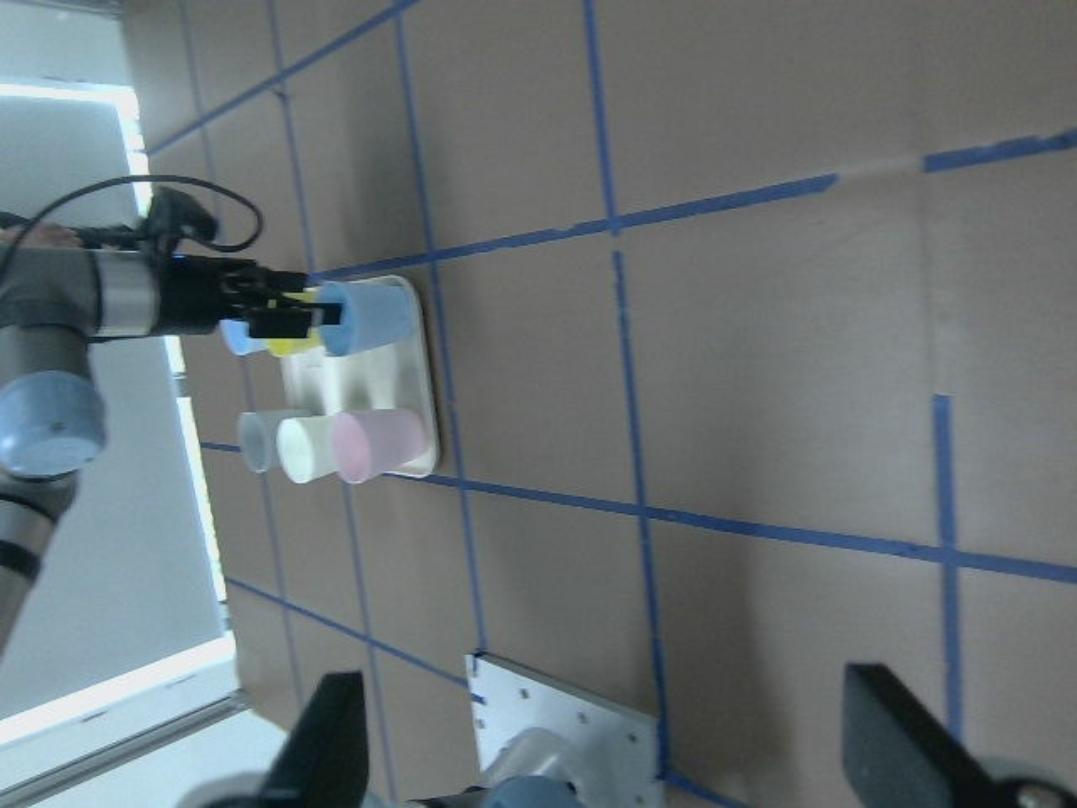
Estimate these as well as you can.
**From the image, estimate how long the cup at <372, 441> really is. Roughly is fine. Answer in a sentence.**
The longest visible dimension of the cup at <372, 441> is 4 in.

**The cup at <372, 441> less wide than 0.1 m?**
Yes.

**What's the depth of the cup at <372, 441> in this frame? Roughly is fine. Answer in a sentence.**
From the lens, the cup at <372, 441> is about 31 in away.

